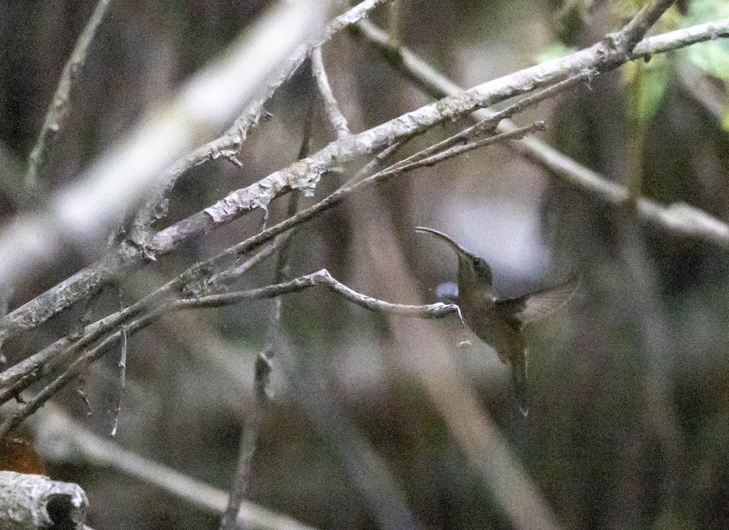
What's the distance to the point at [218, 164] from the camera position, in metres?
0.59 m
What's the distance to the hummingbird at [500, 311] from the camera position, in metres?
0.60 m
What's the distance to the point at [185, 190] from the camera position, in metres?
0.58 m
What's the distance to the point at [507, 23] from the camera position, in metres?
0.81 m
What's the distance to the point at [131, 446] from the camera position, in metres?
0.82 m
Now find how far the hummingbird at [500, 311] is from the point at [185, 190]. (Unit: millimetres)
179 mm
